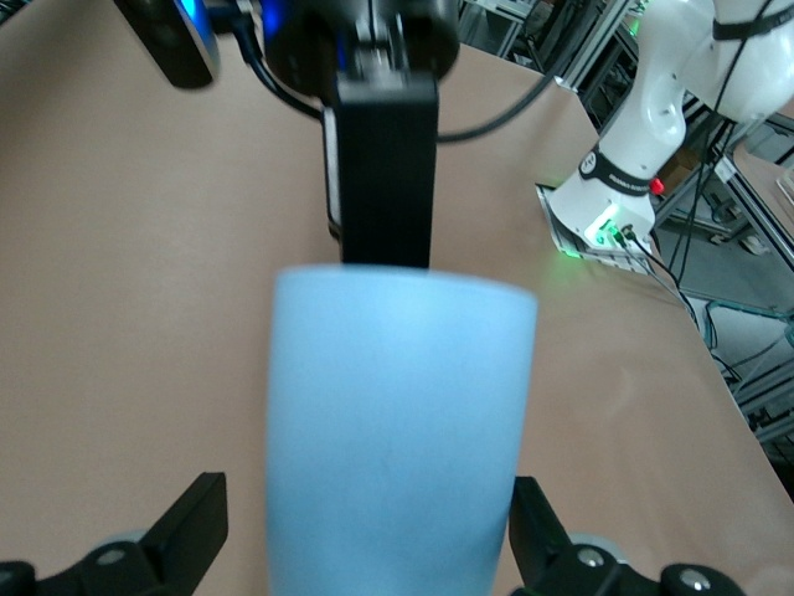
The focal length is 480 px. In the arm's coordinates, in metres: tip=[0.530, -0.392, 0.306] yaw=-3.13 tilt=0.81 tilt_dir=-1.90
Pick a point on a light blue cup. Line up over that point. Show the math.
Light blue cup: at (401, 365)
Spot straight below the gripper: (370, 485)
Offset right in the picture ≈ -0.011 m, ignoring height (the point only appears right of the landing spot because of the viewpoint)
Offset up in the picture ≈ 0.007 m
Picture right, in the arm's axes = (cos(yaw), sin(yaw)) = (cos(-3.13), sin(-3.13)) = (-1.000, -0.012)
Picture up, in the arm's axes = (-sin(yaw), cos(yaw)) = (0.012, -1.000)
Move = offset right * picture right + offset up * picture up = -0.011 * (-1.000, -0.012) + 0.007 * (0.012, -1.000) = (0.011, -0.007) m
Goal = tip + move = (0.530, -0.392) + (0.011, -0.007) = (0.541, -0.399) m
Length of the move = sqrt(0.011^2 + (-0.007)^2) = 0.013 m
Already lined up (within 0.02 m)? 0.013 < 0.02, so yes
